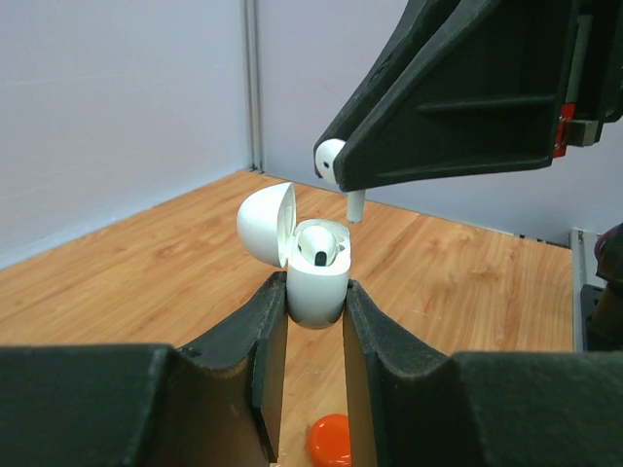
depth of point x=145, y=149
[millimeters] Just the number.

722

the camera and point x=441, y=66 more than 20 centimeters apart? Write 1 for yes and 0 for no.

0

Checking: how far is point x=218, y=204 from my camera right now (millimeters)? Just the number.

753

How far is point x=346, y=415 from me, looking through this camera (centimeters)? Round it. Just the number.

33

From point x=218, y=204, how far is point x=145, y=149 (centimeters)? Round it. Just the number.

17

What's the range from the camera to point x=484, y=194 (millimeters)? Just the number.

759

